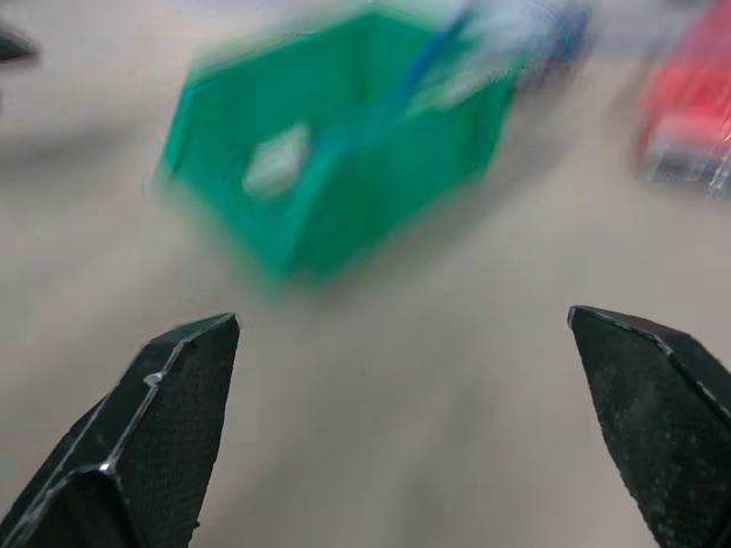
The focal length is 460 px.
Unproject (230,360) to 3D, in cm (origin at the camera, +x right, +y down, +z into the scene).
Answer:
(-2.8, 1.8, 9.4)

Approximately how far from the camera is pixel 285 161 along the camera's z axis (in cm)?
25.8

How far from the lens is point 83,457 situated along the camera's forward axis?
0.185ft

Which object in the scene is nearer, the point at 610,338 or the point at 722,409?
the point at 722,409

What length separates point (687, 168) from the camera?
23.9 cm

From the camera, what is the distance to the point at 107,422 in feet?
0.198

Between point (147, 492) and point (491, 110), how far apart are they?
216mm

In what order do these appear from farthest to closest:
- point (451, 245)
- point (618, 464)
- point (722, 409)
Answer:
point (451, 245) → point (618, 464) → point (722, 409)

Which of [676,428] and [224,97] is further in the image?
[224,97]

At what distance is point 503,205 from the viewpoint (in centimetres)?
24.2

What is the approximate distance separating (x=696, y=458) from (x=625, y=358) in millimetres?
20

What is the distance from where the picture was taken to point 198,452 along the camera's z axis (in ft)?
0.252

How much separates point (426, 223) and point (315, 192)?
79 millimetres

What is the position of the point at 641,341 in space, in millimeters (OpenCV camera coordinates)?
(45, 11, 75)

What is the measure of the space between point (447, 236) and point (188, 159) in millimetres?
138

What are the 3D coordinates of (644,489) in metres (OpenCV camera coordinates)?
(0.046, 0.036, 0.076)

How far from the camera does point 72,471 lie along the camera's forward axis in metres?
0.055

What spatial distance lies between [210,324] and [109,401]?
0.087 ft

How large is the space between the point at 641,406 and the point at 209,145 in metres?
0.229

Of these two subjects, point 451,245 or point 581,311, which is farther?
point 451,245

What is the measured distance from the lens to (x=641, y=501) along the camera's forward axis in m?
0.077

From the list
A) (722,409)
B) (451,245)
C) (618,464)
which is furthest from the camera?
(451,245)

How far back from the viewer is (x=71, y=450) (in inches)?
2.26
